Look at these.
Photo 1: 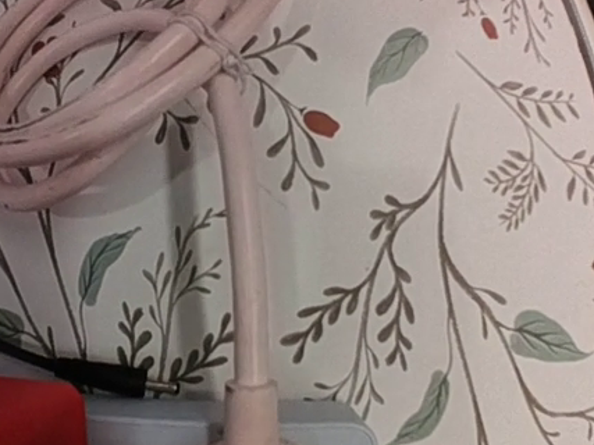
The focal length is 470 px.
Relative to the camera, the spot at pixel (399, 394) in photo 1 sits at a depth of thirteen centimetres.
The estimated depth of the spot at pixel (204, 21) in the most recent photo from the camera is ten centimetres.
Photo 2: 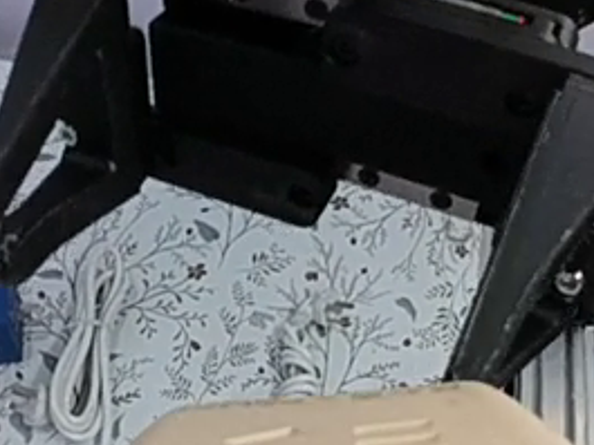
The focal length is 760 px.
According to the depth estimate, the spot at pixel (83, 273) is sixty-eight centimetres from the camera.
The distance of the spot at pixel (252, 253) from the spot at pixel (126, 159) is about fifty-two centimetres.
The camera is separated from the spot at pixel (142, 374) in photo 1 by twelve centimetres.
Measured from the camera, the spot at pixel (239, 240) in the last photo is seventy-two centimetres away.
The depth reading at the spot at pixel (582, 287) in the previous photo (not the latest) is fourteen centimetres.
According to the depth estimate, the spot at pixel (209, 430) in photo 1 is ten centimetres from the camera.
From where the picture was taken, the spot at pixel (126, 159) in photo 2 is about nineteen centimetres away.
